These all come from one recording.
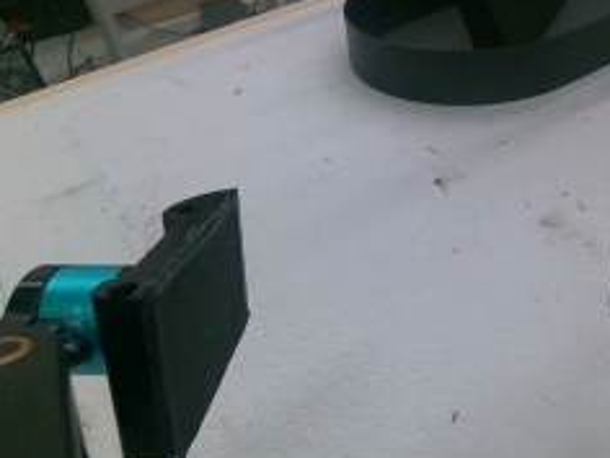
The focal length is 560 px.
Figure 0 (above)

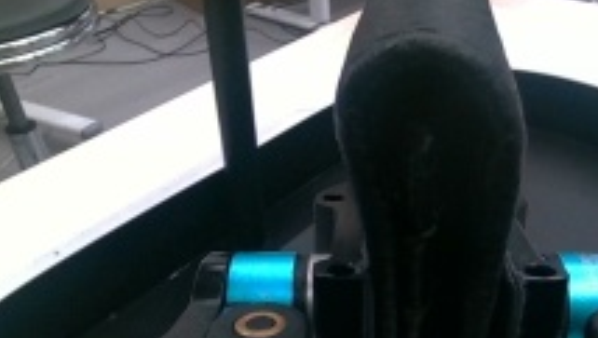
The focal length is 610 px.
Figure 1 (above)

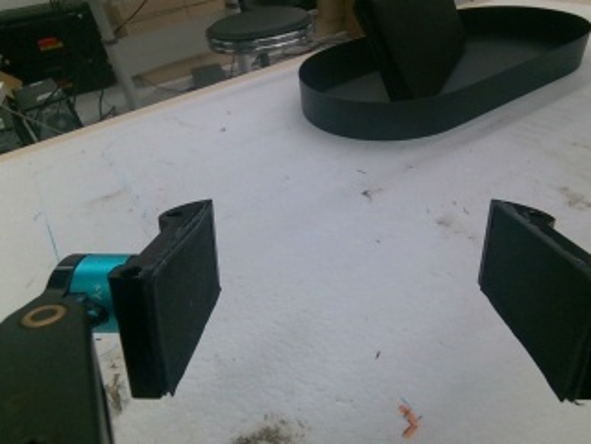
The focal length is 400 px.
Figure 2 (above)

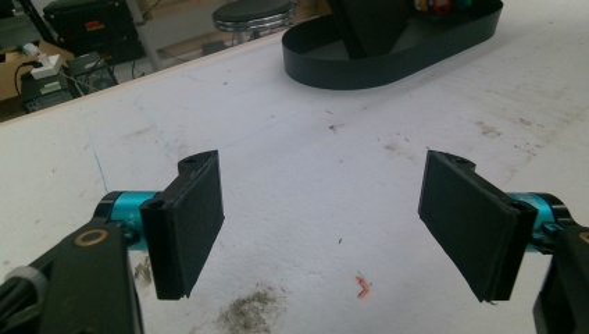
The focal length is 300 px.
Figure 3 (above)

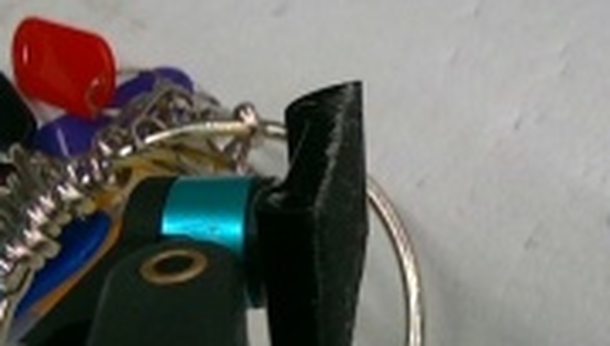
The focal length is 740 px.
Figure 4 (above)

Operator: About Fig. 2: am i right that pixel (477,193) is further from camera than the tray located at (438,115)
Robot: No.
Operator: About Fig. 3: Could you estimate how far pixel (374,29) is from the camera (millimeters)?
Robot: 326 mm.
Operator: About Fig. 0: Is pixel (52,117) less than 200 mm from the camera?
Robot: No.
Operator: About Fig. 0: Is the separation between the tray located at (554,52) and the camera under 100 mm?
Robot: No.
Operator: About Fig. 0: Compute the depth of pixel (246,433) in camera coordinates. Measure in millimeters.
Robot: 169 mm.
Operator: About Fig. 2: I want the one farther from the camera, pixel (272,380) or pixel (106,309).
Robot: Pixel (272,380).
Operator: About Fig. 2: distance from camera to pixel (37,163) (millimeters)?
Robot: 343 mm.
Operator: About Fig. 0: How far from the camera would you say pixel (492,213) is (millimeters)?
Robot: 217 mm.
